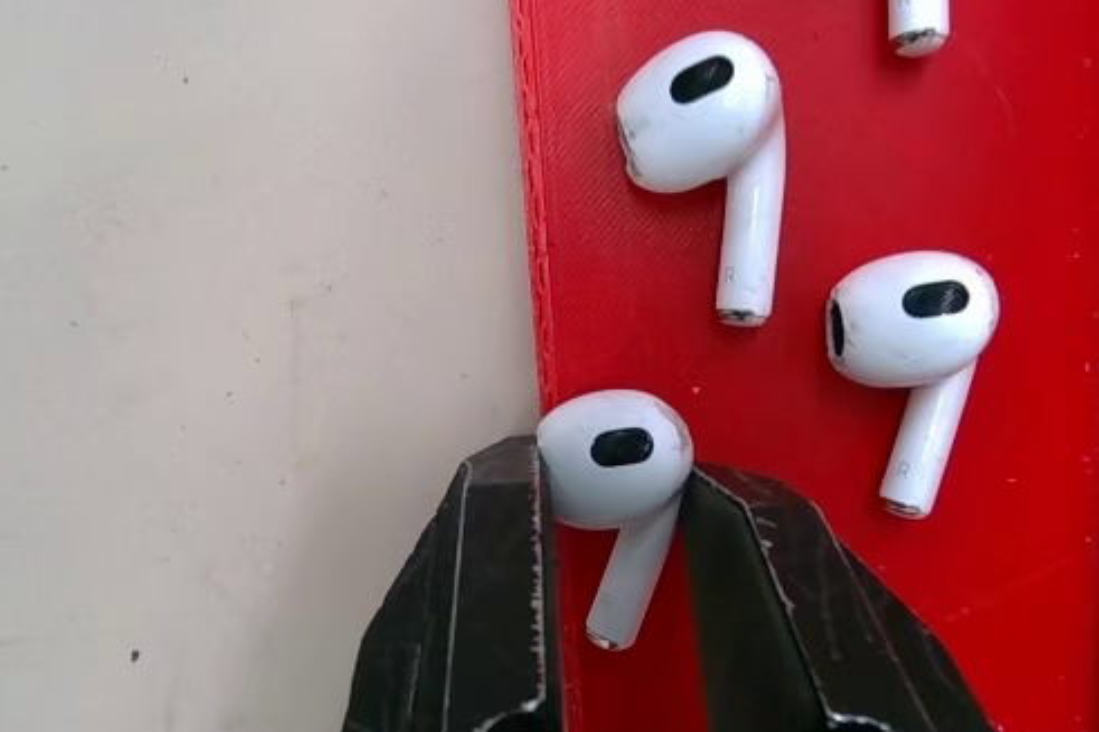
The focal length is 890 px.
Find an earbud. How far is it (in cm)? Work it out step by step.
Location: (701, 110)
Edges: (632, 179), (782, 179)
Apparent size = 782 - 632 = 150 px
True size ≈ 1.6 cm
Distance = focal length × true size / apparent size = 890 × 1.6 / 150 = 9.5 cm
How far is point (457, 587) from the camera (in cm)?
6.8
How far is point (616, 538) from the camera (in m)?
0.11
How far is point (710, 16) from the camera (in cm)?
9.7
